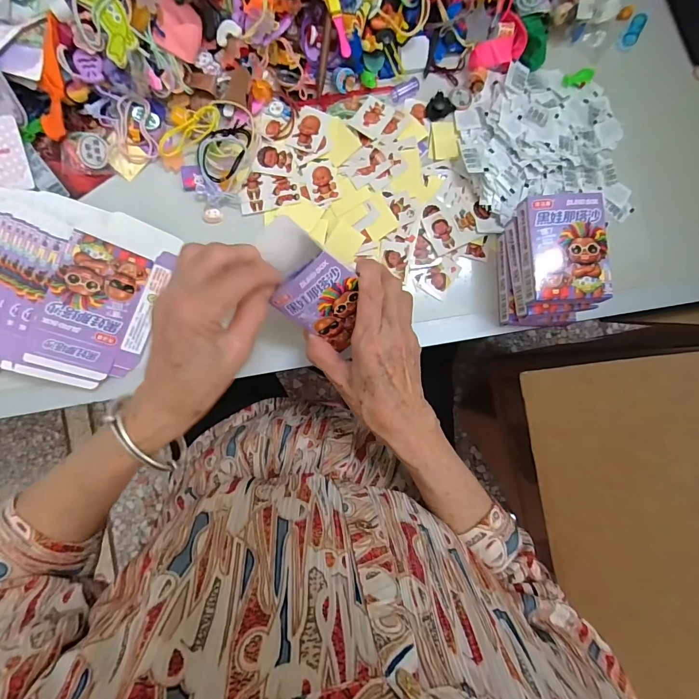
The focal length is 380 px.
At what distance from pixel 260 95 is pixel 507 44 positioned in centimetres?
24.8

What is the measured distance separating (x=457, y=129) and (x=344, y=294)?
23.1 cm

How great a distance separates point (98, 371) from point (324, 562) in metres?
0.267

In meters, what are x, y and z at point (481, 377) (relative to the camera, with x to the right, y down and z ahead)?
(0.349, 0.073, 1.010)

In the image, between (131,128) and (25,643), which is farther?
(131,128)

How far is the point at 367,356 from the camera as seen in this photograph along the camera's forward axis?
0.947 ft

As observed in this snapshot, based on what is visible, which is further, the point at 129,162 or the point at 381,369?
the point at 129,162

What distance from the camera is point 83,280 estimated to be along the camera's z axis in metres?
0.337

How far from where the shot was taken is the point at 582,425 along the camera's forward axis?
1.168 feet

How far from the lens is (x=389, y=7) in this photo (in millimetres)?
366

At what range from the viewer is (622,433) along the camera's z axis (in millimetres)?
344

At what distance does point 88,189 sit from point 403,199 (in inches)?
12.00

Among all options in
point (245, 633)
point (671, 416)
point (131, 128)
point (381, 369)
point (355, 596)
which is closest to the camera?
point (245, 633)

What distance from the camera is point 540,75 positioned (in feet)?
1.293

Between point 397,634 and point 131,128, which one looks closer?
point 397,634

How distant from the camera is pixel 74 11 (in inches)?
12.75

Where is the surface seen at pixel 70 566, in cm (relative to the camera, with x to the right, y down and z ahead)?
(-19.7, 15.4, 27.1)

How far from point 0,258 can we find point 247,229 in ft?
0.680

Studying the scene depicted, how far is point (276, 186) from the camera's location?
377mm

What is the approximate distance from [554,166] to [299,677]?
449 mm

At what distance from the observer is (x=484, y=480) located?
103.1 cm

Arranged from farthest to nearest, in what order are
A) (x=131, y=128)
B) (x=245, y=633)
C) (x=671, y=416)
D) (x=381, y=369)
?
(x=131, y=128) > (x=671, y=416) > (x=381, y=369) > (x=245, y=633)

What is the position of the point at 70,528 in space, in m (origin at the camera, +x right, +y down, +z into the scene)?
(-0.186, 0.119, 0.255)
